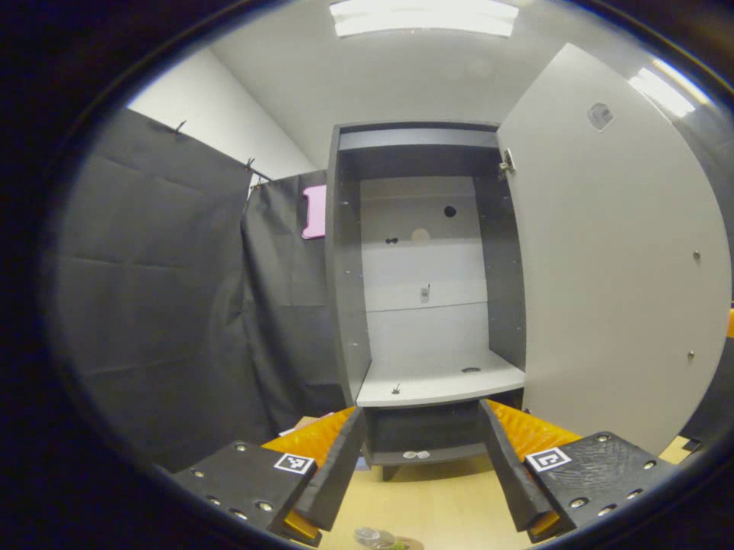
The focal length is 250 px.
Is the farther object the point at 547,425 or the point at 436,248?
the point at 436,248

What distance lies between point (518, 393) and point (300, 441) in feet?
1.033

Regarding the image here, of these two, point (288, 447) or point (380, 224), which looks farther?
point (380, 224)

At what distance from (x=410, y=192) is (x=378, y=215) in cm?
8.4

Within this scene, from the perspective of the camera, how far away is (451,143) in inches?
11.17

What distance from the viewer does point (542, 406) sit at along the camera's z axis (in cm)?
20.0

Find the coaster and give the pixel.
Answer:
(409, 544)

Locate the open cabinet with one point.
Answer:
(423, 290)

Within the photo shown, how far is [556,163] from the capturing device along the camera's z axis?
0.536 feet

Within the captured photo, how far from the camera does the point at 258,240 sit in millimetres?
814

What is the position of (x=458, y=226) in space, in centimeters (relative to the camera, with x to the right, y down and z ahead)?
(17.6, -11.0, 44.7)

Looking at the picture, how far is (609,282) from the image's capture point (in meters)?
0.120

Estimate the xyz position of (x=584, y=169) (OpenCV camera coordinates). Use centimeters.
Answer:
(17.9, -10.8, 12.8)

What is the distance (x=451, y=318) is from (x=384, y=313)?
130 millimetres

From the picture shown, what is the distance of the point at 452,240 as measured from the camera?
44.9cm

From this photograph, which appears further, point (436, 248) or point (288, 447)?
point (436, 248)

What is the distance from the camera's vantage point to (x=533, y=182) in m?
0.214

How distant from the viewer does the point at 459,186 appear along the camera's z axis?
0.446 meters

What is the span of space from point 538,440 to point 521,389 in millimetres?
255
